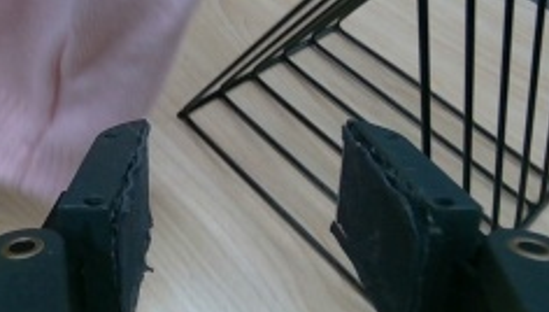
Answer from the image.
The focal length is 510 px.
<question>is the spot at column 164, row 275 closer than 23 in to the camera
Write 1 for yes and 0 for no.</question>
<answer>1</answer>
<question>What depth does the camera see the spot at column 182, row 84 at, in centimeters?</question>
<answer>34.2 cm.</answer>
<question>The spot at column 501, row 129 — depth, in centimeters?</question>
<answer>32.1 cm.</answer>
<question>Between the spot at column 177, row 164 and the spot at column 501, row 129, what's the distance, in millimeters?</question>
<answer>194 mm.</answer>
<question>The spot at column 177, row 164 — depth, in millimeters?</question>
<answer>302 mm.</answer>
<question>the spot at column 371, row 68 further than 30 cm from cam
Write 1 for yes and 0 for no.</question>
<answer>1</answer>
